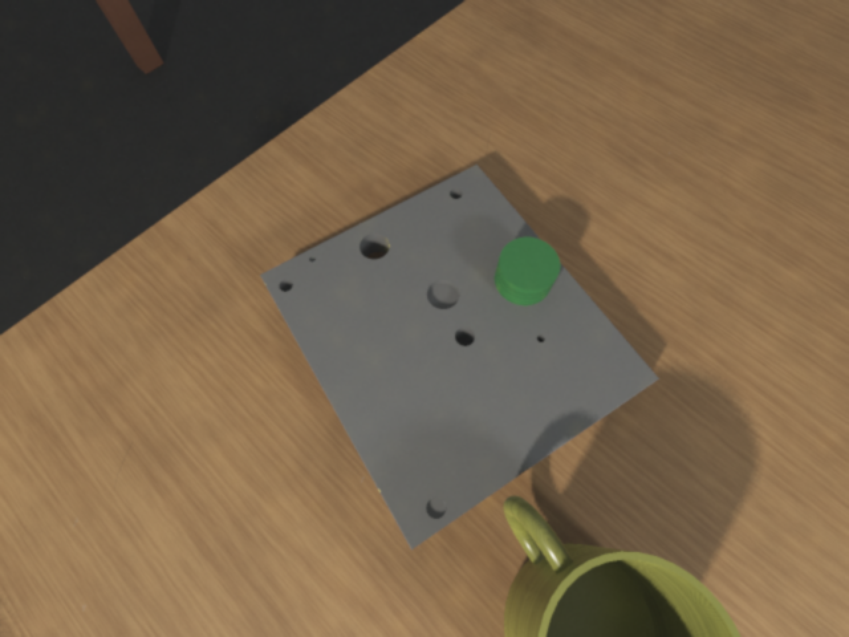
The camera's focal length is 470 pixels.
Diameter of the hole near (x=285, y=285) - 0.01m
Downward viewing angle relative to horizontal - 67 degrees
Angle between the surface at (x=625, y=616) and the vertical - 90 degrees
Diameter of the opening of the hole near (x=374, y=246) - 0.02m
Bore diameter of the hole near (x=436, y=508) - 0.01m
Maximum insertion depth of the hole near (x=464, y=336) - 0.02m
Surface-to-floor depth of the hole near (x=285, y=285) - 0.01m
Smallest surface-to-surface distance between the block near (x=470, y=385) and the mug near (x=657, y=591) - 0.01m
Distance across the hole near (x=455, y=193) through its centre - 0.01m
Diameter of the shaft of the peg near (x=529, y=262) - 0.04m
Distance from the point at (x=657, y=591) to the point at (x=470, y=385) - 0.15m
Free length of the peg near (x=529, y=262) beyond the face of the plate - 0.02m
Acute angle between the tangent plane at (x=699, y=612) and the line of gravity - 0 degrees
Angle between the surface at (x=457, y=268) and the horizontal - 0 degrees
